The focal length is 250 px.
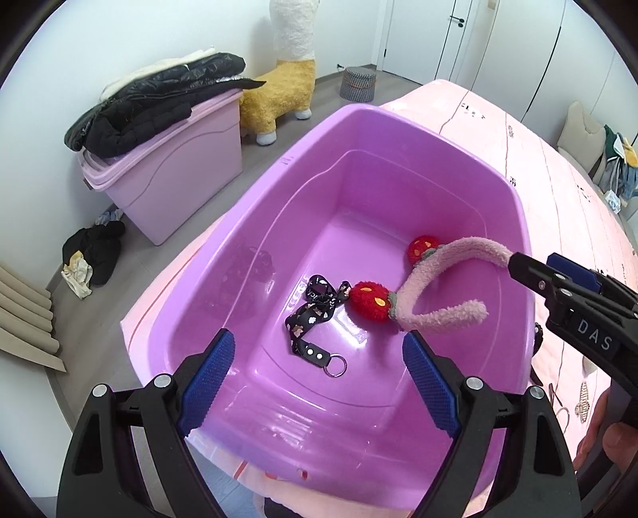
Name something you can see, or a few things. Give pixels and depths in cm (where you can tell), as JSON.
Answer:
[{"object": "purple plastic tub", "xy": [279, 191], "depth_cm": 18.3}, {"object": "checked basket", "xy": [359, 84], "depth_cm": 145.2}, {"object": "yellow alpaca plush", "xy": [283, 92], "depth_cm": 107.6}, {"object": "lilac storage box", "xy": [180, 167], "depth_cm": 75.8}, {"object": "metal ring", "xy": [327, 372]}]

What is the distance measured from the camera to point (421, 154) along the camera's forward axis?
0.893 feet

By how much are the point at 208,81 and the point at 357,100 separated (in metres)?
1.312

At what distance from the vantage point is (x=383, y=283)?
0.352m

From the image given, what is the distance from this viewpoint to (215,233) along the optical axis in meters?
0.146

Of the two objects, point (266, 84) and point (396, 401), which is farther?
point (266, 84)

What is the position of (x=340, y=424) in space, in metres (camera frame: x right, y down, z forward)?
(0.025, 0.194, 0.255)

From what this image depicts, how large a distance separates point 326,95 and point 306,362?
201.3 centimetres

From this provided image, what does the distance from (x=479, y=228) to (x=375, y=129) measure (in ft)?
0.641

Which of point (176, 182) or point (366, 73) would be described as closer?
point (176, 182)

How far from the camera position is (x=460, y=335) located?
0.775ft

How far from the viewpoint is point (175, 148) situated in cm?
68.0

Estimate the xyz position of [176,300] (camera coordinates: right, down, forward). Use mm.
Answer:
(-82, 20, 123)

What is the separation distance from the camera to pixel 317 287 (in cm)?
31.5

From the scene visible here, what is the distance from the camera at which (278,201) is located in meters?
0.192

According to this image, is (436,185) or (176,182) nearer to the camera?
(436,185)

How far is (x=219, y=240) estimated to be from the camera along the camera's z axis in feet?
0.472

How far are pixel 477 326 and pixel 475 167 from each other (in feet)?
0.638
